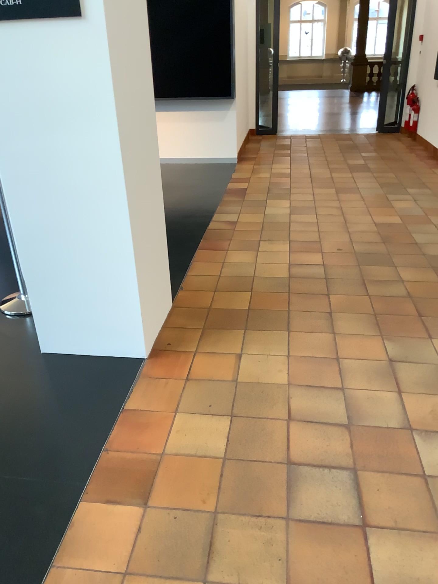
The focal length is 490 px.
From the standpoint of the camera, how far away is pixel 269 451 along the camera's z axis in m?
1.93

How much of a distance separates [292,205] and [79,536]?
389cm

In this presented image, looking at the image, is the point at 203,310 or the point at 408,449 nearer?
the point at 408,449

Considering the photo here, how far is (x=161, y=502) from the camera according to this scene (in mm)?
1734

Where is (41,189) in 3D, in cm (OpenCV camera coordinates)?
(-81, -44, 221)

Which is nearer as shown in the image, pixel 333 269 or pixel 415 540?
pixel 415 540

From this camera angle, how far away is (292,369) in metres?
2.43

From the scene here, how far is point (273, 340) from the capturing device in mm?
2691

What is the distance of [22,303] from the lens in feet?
10.3

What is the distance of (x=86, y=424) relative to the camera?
2121 mm

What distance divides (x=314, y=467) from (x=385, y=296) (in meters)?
1.58

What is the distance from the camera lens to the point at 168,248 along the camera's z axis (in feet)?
12.7

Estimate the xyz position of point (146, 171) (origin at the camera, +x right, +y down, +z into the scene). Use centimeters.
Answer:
(-37, -59, 250)

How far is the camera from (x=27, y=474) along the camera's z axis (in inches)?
73.7

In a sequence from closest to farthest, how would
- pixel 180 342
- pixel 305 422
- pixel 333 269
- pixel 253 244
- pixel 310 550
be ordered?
pixel 310 550 → pixel 305 422 → pixel 180 342 → pixel 333 269 → pixel 253 244

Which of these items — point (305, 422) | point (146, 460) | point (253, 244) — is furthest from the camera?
point (253, 244)

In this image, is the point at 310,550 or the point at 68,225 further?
the point at 68,225

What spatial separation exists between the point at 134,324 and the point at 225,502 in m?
1.04

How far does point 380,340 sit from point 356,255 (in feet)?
4.03

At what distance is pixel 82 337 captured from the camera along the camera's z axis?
2555mm

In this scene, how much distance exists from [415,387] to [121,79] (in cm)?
188

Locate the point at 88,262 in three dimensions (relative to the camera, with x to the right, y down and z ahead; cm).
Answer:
(-63, -11, 235)

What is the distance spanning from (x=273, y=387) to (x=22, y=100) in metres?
1.69
